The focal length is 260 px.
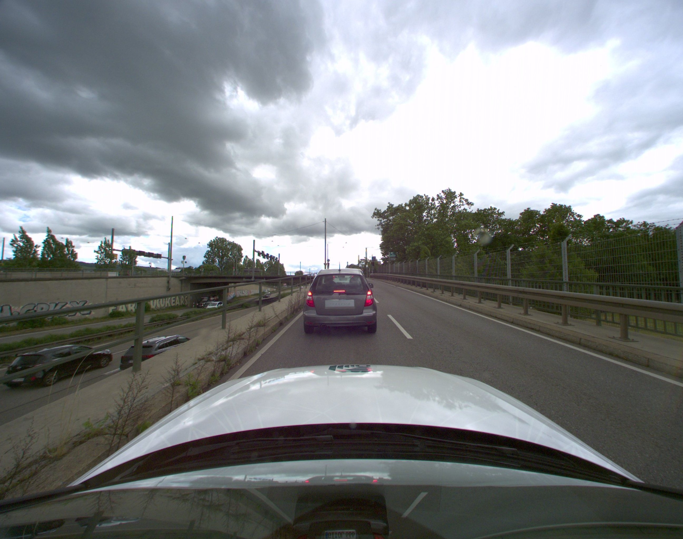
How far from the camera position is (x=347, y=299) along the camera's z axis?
581 centimetres

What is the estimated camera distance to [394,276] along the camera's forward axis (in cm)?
2747

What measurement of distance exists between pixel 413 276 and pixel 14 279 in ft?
156

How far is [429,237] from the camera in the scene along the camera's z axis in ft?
109

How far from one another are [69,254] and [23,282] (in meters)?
19.4

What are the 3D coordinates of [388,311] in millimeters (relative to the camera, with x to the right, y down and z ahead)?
(1533, 1573, 9350)

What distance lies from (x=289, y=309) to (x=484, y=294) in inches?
327

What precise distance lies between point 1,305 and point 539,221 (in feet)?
271

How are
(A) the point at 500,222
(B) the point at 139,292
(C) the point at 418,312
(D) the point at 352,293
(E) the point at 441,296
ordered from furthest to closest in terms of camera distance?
(A) the point at 500,222
(B) the point at 139,292
(E) the point at 441,296
(C) the point at 418,312
(D) the point at 352,293

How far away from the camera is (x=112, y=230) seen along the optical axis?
2250 inches

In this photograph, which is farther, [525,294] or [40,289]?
[40,289]

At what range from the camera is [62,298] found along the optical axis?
31005 millimetres

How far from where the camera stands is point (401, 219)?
3627cm

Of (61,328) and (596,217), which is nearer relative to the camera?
(61,328)

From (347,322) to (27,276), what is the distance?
49030 millimetres

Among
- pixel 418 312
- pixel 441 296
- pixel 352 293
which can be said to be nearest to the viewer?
pixel 352 293

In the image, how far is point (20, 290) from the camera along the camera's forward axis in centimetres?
2687

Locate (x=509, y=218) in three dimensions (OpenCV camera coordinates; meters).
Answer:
(33.68, -10.04, 52.79)

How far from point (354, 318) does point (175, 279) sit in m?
58.0

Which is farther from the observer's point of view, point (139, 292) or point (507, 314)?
point (139, 292)

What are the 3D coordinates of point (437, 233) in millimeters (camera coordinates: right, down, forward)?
(11330, -4269, 31882)

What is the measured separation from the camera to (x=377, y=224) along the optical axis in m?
44.3

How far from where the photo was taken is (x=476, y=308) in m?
9.28
